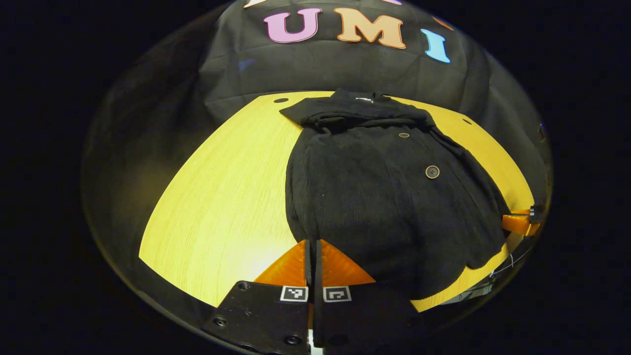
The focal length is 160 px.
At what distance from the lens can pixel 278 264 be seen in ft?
0.308

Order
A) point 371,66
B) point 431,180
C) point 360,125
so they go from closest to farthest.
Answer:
point 431,180
point 360,125
point 371,66

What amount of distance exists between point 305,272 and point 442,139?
0.339 meters

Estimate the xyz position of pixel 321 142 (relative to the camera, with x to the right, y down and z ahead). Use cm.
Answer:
(0.9, -6.4, 23.1)

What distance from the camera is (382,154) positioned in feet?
0.657

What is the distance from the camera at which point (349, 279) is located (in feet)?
0.252

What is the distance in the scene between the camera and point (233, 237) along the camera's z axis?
14.0 cm

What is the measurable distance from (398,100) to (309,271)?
2.239 ft

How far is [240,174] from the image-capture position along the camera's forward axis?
8.31 inches

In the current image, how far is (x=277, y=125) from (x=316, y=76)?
52.1 centimetres

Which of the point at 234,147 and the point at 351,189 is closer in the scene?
the point at 351,189

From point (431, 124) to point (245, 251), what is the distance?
39.6cm

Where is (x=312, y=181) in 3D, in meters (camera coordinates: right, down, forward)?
(-0.004, 0.003, 0.174)

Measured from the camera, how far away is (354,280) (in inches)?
2.97

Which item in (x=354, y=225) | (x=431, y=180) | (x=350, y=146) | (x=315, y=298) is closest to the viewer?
(x=315, y=298)

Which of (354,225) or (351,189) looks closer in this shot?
(354,225)

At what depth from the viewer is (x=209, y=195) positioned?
0.184 metres

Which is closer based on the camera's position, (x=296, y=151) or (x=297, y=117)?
(x=296, y=151)

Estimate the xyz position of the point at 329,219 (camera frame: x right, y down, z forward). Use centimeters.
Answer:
(1.3, 4.3, 14.1)

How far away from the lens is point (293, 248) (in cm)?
11.6

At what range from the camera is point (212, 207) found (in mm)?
168

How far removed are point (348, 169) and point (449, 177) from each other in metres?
0.140

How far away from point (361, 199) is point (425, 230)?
0.076m
